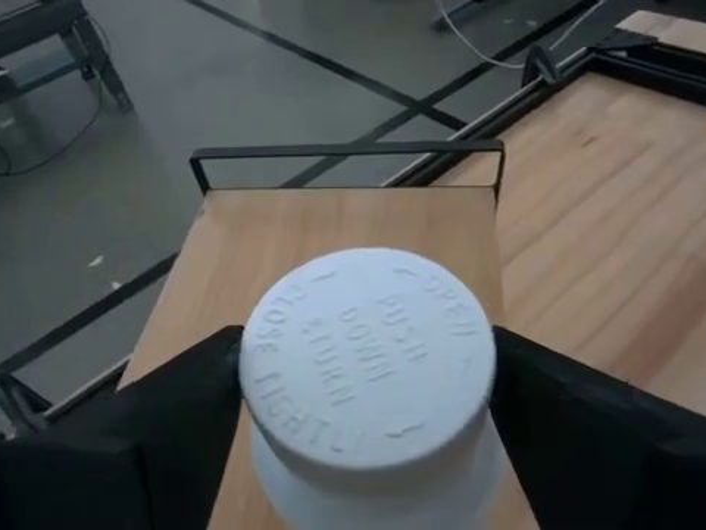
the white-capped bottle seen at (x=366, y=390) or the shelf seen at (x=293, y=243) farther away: the shelf
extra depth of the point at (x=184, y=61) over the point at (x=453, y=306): 259 centimetres
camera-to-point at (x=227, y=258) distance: 29 centimetres
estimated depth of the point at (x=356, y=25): 274 centimetres
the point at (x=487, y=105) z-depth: 208 centimetres
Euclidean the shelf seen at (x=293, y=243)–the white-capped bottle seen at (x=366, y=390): 21 centimetres
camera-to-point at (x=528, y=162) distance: 54 centimetres
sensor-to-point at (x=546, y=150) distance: 55 centimetres
